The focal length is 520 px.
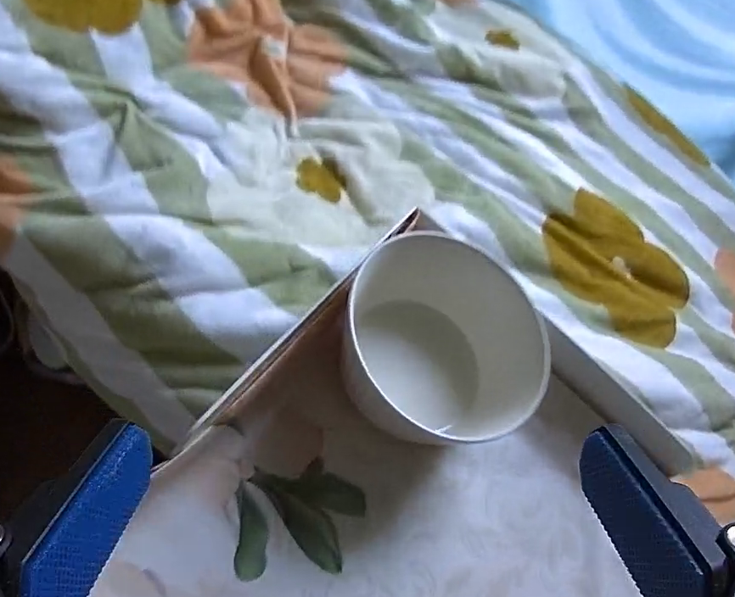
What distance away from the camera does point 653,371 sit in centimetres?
59.2

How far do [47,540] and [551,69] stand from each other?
0.958 m

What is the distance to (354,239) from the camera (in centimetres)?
56.6

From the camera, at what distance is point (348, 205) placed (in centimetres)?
59.3

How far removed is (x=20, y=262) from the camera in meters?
0.448

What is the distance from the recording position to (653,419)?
0.298 m

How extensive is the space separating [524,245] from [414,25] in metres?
0.409

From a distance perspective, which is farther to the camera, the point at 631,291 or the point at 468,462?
the point at 631,291

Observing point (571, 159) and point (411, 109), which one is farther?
point (571, 159)

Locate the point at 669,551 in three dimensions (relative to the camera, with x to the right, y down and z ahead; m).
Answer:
(0.051, 0.044, 0.071)

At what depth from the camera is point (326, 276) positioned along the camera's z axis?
1.717 feet

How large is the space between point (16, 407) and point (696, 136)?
1683mm

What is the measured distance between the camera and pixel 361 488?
0.818ft

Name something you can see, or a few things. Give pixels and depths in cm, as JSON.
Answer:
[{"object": "white bowl", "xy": [446, 337], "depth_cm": 30.9}, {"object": "flowered quilt", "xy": [283, 82], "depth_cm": 64.2}, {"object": "floral cloth", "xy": [410, 574], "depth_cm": 23.5}]

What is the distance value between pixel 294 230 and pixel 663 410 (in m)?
0.501

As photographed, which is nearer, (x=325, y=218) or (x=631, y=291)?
(x=325, y=218)

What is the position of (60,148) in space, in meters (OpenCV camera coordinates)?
(-0.326, -0.156, 0.471)

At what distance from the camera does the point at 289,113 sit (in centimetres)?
63.0
